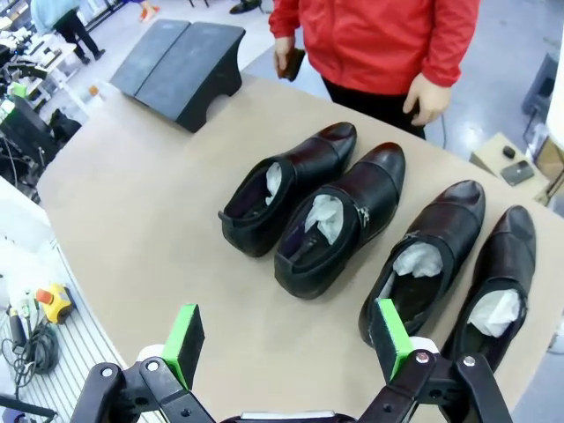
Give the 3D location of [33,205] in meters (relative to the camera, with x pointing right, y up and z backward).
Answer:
(-1.593, 0.079, -1.622)

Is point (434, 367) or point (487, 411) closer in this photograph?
point (487, 411)

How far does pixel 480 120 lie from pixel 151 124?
167.1 centimetres

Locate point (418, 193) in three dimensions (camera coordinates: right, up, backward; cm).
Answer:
(20.8, 3.7, -45.4)

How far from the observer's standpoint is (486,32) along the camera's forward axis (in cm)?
183.2

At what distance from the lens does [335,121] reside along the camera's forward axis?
56.4 centimetres

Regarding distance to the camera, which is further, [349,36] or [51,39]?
[51,39]

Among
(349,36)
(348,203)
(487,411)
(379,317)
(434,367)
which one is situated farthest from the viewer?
(349,36)

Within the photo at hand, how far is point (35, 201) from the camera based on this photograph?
2294mm

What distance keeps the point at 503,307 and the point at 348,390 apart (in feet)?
0.692

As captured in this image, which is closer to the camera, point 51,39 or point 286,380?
point 286,380

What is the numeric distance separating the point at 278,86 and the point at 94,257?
0.529 metres

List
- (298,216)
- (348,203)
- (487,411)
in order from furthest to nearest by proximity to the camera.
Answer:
(298,216)
(348,203)
(487,411)

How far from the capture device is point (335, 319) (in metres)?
0.404

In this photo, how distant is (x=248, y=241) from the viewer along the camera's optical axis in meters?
0.427

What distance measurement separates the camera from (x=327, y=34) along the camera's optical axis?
633 mm

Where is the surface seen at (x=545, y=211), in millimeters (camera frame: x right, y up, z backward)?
(410, 9, -374)

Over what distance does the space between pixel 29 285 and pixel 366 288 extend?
33.68 inches

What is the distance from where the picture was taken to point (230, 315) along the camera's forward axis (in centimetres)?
44.5

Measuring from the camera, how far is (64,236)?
2.079 feet

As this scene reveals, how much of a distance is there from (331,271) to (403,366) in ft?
0.974

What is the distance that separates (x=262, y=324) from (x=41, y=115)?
167.29 inches

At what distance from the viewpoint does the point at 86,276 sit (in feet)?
1.833
